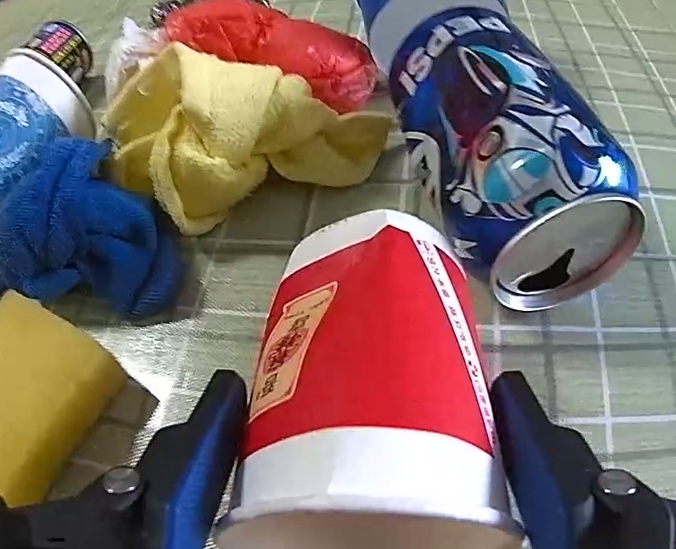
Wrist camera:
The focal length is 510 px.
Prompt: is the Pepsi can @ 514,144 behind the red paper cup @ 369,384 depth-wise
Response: Yes.

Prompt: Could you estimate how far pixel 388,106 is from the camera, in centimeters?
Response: Approximately 24.5 cm.

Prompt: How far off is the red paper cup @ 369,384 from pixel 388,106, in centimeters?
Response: Approximately 18.5 cm.

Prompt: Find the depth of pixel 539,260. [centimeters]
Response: Approximately 14.2 cm.

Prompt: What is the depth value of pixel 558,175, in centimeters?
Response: Approximately 12.5 cm.

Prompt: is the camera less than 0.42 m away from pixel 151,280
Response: Yes.

